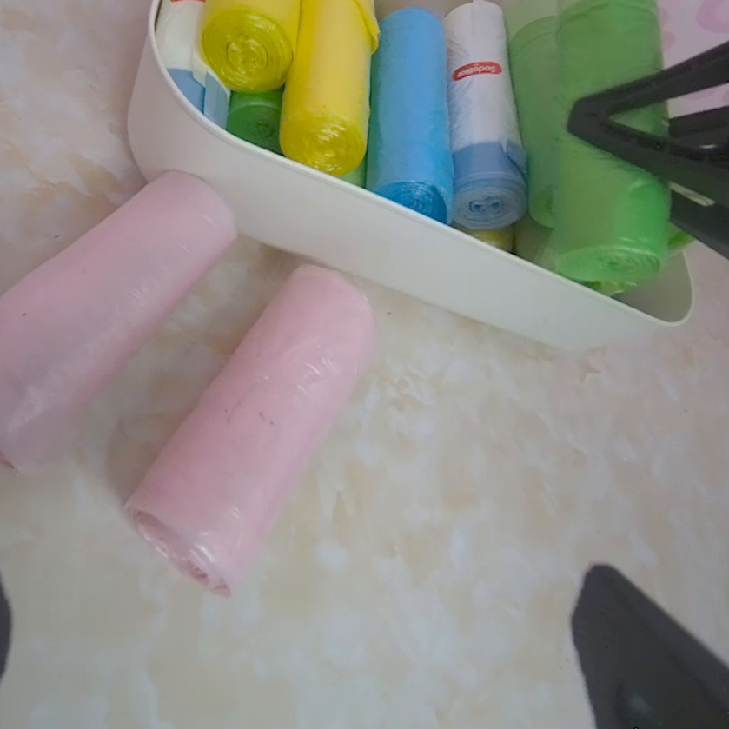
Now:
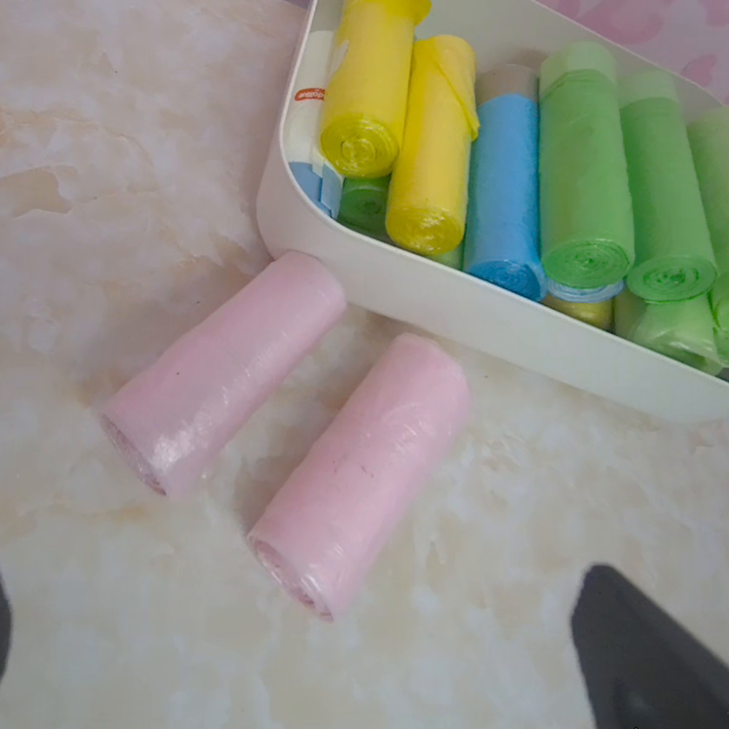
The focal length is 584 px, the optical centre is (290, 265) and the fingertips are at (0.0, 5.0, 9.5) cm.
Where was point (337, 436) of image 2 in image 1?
[230, 382]
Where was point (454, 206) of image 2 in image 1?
[356, 118]
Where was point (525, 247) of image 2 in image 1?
[431, 168]
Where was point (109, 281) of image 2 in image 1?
out of view
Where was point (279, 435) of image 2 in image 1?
[161, 387]
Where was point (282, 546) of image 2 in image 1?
[168, 515]
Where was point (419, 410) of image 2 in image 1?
[322, 346]
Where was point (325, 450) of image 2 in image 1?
[216, 399]
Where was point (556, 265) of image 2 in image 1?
[460, 191]
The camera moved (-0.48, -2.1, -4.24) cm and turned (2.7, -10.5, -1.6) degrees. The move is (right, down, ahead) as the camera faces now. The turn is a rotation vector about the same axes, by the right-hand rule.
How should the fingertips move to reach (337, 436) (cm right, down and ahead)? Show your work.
Same point in image 1: (230, 382)
Lens distortion: small, but non-square pixels can throw off triangulation
Depth by eye ≈ 28.2 cm
Right of the camera ≈ 2.3 cm
Down from the camera ≈ 7.8 cm
From the fingertips = (right, down, depth) − fingertips = (2.3, 7.8, 28.2) − (0.0, 5.0, 9.5) = (2.3, 2.8, 18.7) cm
Between the fingers? no
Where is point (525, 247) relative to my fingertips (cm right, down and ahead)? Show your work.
Same point in image 1: (431, 168)
Lens distortion: small, but non-square pixels can throw off triangulation
Depth by eye ≈ 31.0 cm
Right of the camera = (x − centre x) × depth ÷ focal length = (525 − 290) × 31.0 ÷ 584 = 12.5 cm
Down from the camera = (y − centre y) × depth ÷ focal length = (247 − 265) × 31.0 ÷ 584 = -1.0 cm
From the fingertips = (right, down, depth) − fingertips = (12.5, -1.0, 31.0) − (0.0, 5.0, 9.5) = (12.5, -6.0, 21.5) cm
Between the fingers? no
